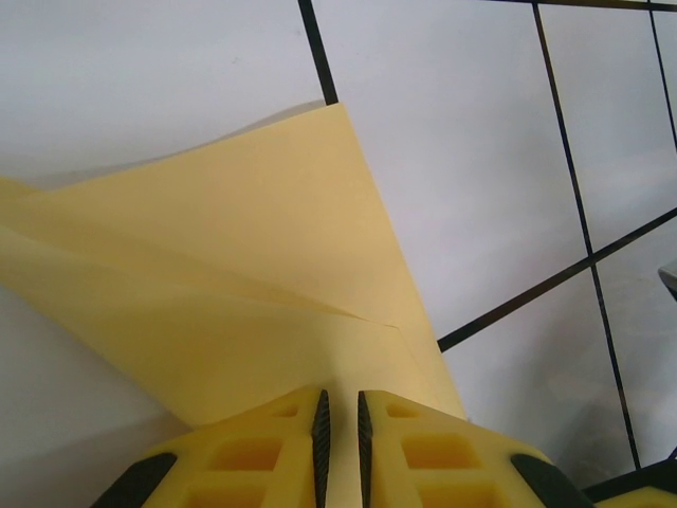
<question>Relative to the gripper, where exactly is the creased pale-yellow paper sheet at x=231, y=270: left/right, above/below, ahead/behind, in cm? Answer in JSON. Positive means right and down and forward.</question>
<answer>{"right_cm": -2.4, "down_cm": -3.1, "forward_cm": 0.9}</answer>
